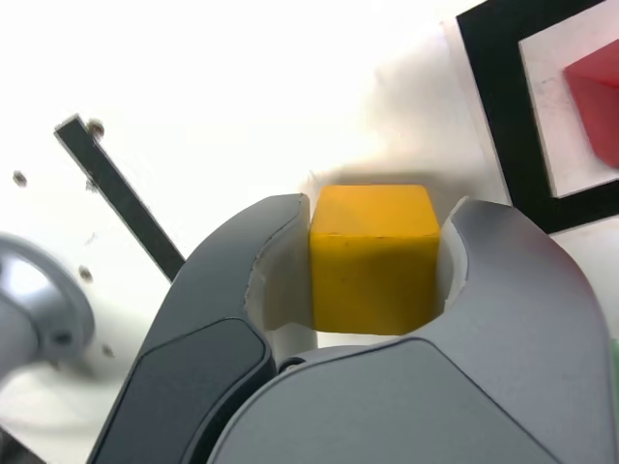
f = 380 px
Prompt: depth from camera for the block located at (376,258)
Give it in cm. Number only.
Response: 11.4

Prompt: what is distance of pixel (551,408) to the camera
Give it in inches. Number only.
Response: 2.0

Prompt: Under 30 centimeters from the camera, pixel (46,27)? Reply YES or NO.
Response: YES

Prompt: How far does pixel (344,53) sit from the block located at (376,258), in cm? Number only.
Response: 8.9

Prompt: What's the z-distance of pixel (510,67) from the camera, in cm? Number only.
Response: 14.5

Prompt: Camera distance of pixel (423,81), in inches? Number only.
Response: 6.0

